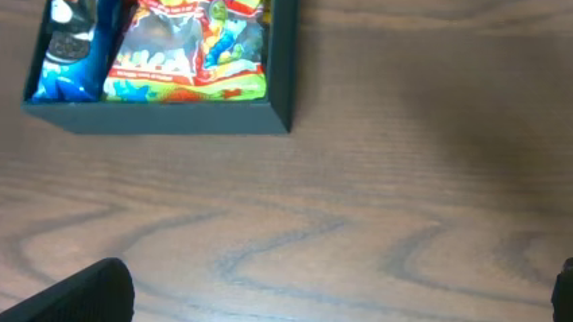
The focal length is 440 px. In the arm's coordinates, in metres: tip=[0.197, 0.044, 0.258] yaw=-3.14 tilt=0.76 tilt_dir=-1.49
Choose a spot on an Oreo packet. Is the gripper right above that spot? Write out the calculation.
Oreo packet: at (78, 49)
Where the gripper would land: (365, 288)
Gap right in the image ≈ -0.218 m
Gap up in the image ≈ 0.172 m
Image right, in the arm's axes = (cos(yaw), sin(yaw)) = (cos(-3.14), sin(-3.14)) = (-1.000, -0.002)
Image up, in the arm's axes = (-sin(yaw), cos(yaw)) = (0.002, -1.000)
Move = gap right × image right + gap up × image up = -0.218 × (-1.000, -0.002) + 0.172 × (0.002, -1.000) = (0.218, -0.172) m
Goal = tip + move = (0.197, 0.044) + (0.218, -0.172) = (0.415, -0.128) m
Length of the move = √(0.218² + (-0.172)²) = 0.278 m
Lined up (within 0.02 m)? 0.278 ≥ 0.02, so no
